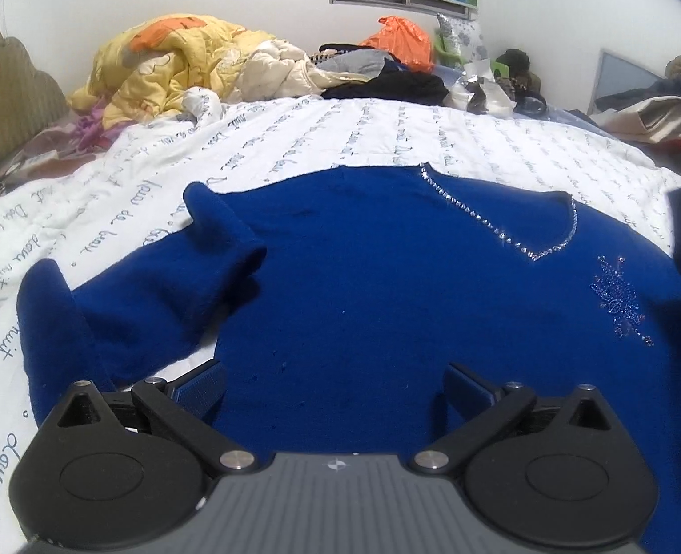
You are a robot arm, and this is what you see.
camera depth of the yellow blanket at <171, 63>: 60.4 centimeters
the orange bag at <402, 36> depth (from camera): 121.2 centimeters
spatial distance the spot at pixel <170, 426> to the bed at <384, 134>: 47.8 centimeters
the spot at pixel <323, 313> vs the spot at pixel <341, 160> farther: the spot at pixel <341, 160>
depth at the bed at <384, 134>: 46.2 centimeters
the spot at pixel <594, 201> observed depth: 35.6 centimeters
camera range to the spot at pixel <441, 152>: 41.9 centimeters
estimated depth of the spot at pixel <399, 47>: 120.4 centimeters
